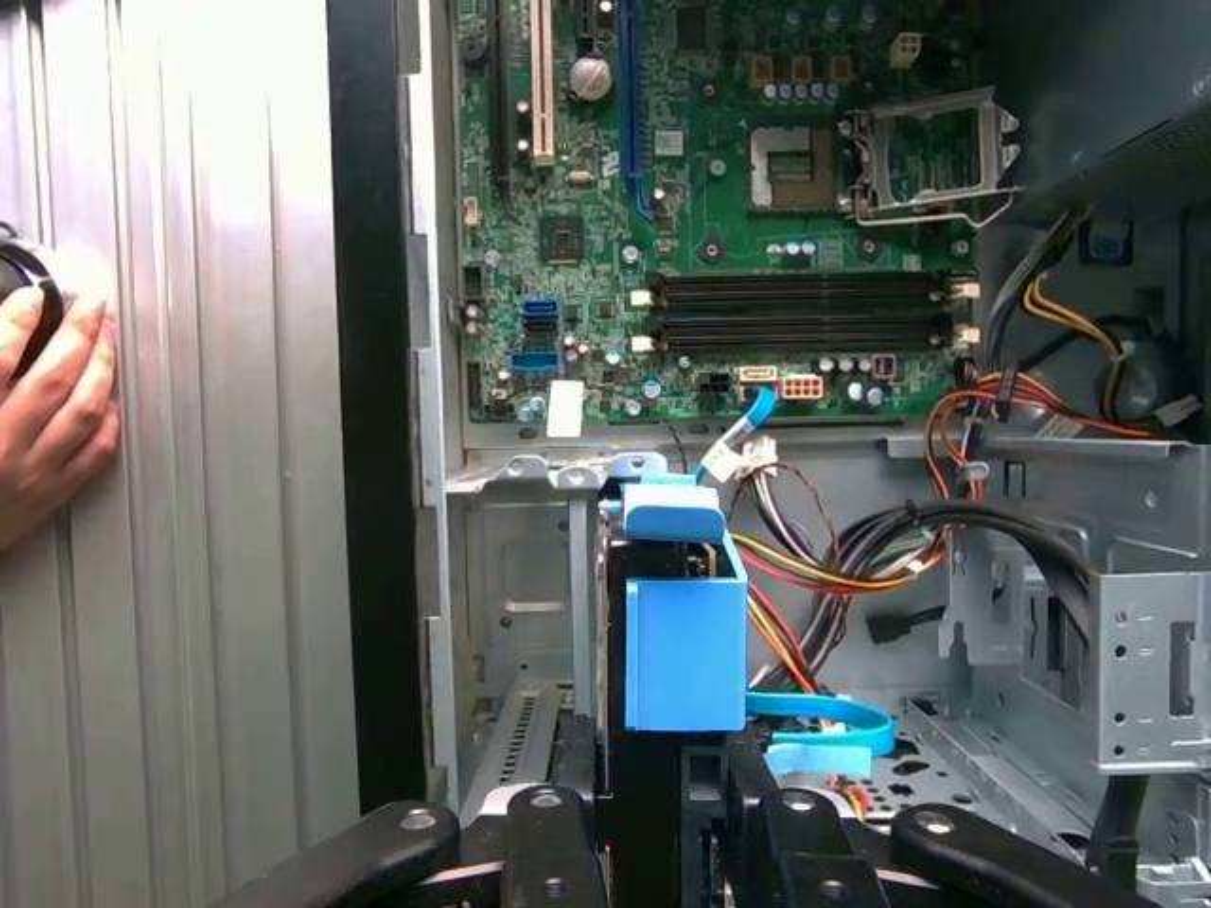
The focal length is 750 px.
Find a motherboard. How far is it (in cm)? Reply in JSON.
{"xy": [725, 197], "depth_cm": 35.8}
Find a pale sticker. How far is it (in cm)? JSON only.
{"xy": [564, 407], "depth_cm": 30.3}
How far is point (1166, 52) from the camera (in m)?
0.243
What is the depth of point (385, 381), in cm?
20.5
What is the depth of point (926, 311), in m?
0.355
